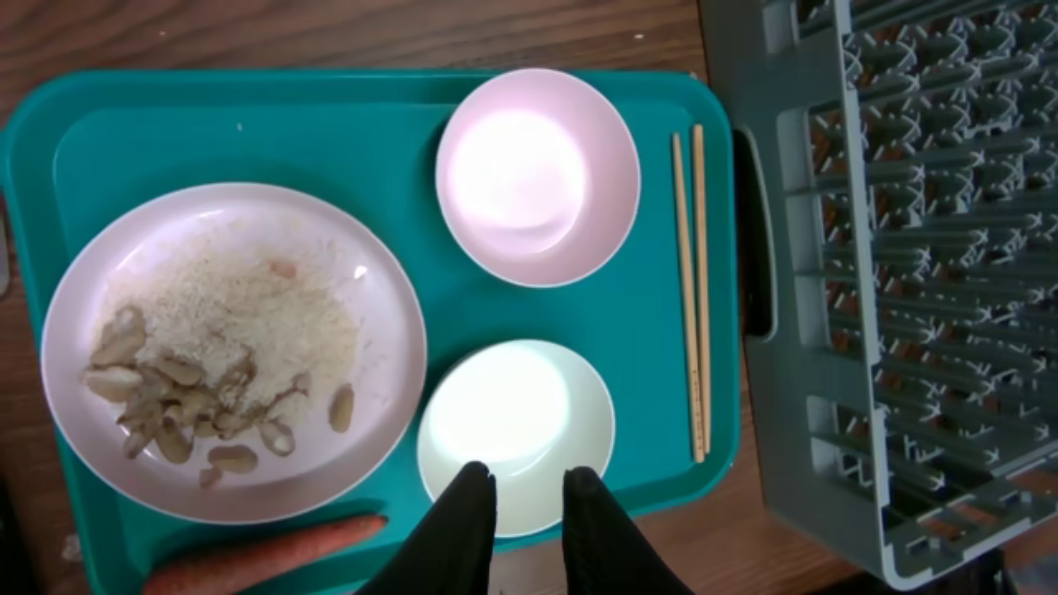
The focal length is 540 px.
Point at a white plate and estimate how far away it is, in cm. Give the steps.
Pixel: (295, 481)
Endpoints: (233, 184), (233, 523)
Apparent span = 523 - 184 = 339 px
True span ≈ 18.5 cm
Depth = focal length × true span / apparent span = 540 × 18.5 / 339 = 29.5 cm
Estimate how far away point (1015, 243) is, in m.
0.460
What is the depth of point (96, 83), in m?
0.260
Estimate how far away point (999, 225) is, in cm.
37.9
